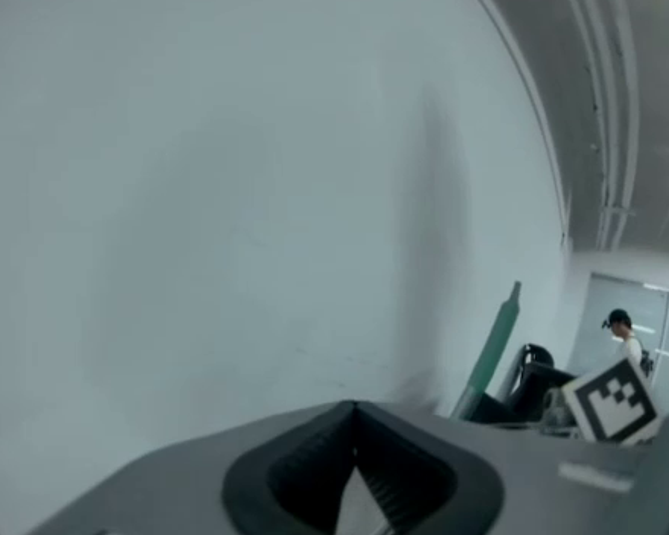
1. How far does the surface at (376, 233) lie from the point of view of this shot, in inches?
17 inches
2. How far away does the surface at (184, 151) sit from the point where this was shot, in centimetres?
25 centimetres
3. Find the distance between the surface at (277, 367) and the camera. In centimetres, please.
35 centimetres
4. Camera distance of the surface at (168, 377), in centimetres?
25 centimetres
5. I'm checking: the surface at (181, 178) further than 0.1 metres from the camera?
yes
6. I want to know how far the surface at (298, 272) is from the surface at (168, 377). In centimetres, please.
24 centimetres
